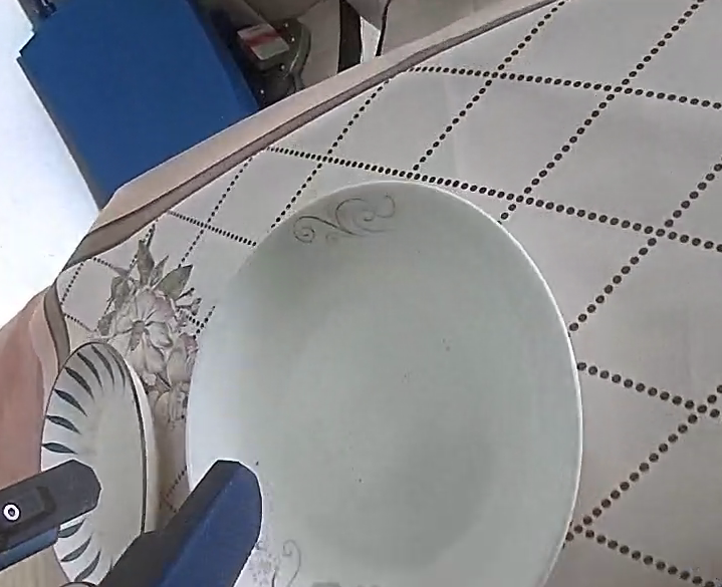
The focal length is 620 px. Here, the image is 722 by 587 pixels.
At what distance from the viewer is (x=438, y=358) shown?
26.0 cm

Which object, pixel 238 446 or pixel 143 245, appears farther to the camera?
pixel 143 245

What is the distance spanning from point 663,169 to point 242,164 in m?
0.262

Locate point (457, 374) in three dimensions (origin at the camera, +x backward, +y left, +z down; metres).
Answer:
(-0.253, -0.040, 0.034)

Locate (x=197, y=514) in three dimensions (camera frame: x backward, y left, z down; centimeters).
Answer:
(-10.1, 3.0, 3.8)

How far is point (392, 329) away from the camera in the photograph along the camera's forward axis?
28.0cm

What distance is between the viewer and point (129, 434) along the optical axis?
1.331 feet

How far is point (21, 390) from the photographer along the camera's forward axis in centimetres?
57.4

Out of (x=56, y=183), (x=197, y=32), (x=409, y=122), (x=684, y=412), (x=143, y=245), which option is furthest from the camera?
(x=56, y=183)

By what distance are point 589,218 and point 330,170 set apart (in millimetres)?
153

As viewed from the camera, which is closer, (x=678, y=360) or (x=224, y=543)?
(x=224, y=543)

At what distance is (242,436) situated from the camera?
0.317 meters

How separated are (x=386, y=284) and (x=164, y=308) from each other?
7.63 inches

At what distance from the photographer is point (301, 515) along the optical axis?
0.947 ft

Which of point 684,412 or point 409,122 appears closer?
point 684,412

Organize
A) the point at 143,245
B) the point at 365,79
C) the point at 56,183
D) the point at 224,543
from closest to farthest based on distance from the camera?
the point at 224,543 → the point at 365,79 → the point at 143,245 → the point at 56,183

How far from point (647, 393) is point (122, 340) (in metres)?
0.372

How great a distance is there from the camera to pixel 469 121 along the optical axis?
0.279 m

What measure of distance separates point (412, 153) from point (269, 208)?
4.03 inches

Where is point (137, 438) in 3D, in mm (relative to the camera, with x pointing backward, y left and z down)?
(-397, 157, 97)

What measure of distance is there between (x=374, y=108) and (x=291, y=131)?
67 mm

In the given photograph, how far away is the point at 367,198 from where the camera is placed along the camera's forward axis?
26.9 centimetres

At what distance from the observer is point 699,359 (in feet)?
0.623
